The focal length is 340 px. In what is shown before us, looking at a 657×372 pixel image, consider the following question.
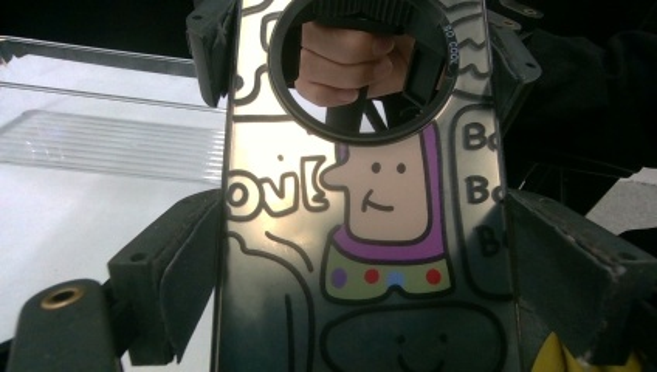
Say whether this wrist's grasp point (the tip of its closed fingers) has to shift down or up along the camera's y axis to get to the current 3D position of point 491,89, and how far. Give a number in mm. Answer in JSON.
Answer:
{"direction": "up", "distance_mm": 35}

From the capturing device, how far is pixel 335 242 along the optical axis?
8.2 cm

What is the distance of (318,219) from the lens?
0.08 m

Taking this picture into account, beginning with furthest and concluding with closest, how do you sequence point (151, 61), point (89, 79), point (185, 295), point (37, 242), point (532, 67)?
point (89, 79) > point (151, 61) > point (37, 242) > point (532, 67) > point (185, 295)

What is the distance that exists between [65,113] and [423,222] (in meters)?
0.41

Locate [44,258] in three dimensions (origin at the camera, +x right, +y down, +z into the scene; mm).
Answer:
(-183, 46, 214)

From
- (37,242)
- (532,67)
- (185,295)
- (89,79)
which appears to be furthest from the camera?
(89,79)

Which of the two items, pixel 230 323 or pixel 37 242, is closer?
pixel 230 323

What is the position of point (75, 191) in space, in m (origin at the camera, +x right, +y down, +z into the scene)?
(-0.201, 0.004, 0.265)

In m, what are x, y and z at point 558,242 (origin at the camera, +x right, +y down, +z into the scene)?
(0.045, 0.011, 0.065)

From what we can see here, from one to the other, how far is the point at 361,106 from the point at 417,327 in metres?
0.14

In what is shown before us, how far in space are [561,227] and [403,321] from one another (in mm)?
39

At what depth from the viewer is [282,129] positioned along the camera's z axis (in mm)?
87

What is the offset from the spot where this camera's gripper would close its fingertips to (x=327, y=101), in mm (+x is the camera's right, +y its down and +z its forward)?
(-10, -53, 66)

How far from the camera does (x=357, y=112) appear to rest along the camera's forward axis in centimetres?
19.9

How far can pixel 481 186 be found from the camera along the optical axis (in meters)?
0.09

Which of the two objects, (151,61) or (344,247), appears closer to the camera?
(344,247)

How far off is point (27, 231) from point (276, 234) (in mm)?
244

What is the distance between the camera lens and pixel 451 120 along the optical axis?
0.295ft

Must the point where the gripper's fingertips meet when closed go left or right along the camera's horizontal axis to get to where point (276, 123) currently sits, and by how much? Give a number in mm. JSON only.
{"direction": "left", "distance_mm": 23}

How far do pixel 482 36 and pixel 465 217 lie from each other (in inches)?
2.13

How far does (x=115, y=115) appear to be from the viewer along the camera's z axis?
1.192 feet

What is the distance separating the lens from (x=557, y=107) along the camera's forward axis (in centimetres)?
26.4

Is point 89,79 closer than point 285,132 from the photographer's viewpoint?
No

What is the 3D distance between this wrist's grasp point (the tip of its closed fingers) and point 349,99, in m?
0.09

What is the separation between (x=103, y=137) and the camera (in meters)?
0.33
